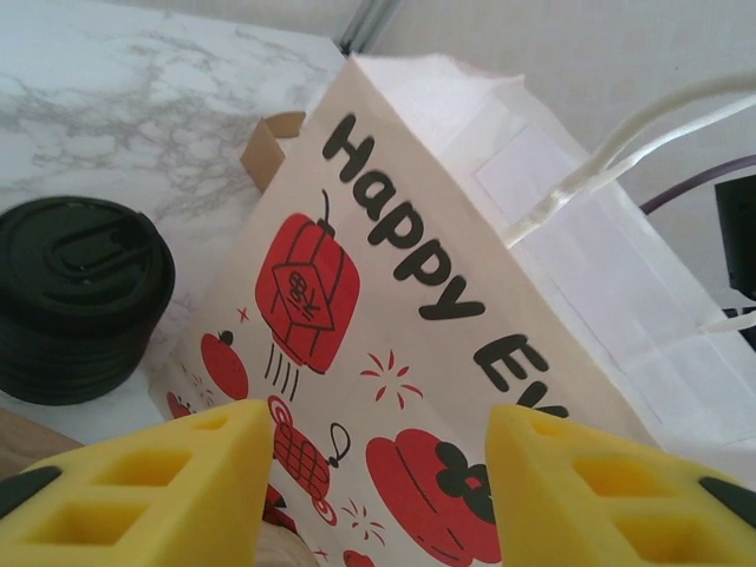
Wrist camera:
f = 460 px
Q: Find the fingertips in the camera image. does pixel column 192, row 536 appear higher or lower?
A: Lower
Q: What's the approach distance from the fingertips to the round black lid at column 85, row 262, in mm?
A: 127 millimeters
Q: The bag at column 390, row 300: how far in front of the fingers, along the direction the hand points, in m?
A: 0.063 meters
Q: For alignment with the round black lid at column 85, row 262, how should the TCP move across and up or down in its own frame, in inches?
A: Left by 5.7 inches / down by 1.1 inches
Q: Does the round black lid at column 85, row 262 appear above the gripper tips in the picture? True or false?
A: True
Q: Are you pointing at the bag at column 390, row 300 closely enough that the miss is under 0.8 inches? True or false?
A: True
